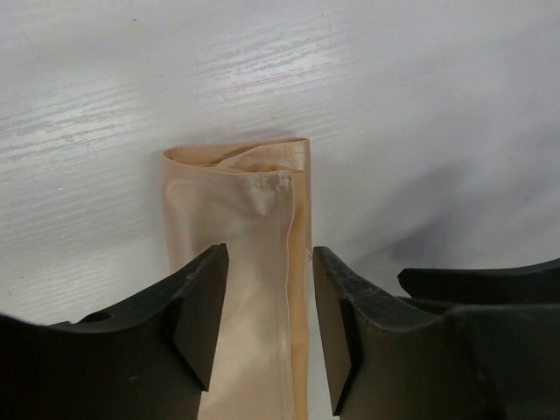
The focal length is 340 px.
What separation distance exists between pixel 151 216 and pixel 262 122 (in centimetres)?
8.5

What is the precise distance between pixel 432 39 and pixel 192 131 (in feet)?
0.544

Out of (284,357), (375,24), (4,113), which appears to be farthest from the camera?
(284,357)

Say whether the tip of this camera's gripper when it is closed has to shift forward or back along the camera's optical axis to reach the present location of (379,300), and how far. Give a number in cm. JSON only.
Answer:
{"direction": "back", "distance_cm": 4.3}

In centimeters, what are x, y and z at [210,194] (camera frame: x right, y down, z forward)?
(-4.0, -1.1, 19.2)

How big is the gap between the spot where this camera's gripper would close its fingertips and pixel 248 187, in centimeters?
5.4

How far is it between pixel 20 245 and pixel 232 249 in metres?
0.113

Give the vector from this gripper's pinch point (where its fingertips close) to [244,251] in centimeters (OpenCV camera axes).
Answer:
(-1.7, 0.6, 5.9)

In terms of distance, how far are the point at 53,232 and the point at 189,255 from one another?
0.241ft

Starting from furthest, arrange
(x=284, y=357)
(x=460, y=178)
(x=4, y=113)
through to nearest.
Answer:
(x=460, y=178)
(x=284, y=357)
(x=4, y=113)

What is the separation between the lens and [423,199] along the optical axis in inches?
10.08

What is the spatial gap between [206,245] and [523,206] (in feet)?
0.882

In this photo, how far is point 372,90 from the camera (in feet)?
0.717

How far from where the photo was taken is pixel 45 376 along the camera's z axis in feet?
0.172

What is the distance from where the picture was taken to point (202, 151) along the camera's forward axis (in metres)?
0.197

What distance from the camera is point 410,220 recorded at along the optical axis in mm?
258

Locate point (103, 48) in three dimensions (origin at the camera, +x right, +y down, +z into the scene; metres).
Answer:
(-0.089, -0.083, 0.169)

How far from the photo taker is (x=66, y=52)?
0.165 m

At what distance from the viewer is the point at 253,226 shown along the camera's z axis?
203 millimetres

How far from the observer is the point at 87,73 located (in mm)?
170

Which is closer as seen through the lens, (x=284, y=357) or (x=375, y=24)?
(x=375, y=24)

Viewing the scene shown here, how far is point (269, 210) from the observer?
7.85 inches

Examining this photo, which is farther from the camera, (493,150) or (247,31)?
(493,150)

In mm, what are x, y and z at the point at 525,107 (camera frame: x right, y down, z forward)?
(187, -83, 261)

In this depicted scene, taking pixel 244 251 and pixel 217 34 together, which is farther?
pixel 244 251

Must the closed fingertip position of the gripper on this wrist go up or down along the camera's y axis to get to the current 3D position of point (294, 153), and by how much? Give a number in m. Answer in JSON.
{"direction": "up", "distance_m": 0.054}

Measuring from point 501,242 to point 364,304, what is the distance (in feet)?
0.844
